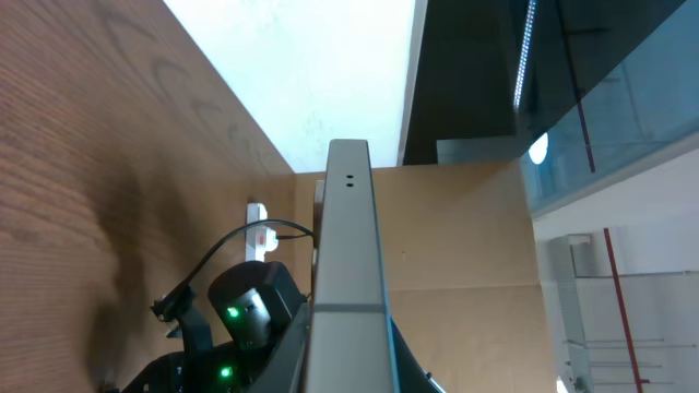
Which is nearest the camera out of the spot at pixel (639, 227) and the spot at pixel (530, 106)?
spot at pixel (530, 106)

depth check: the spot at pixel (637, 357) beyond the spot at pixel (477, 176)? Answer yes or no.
Yes.

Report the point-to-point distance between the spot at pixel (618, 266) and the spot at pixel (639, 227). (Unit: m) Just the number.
0.356

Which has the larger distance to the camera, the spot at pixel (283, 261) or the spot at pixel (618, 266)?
spot at pixel (618, 266)

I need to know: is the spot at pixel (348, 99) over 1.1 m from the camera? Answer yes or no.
No.

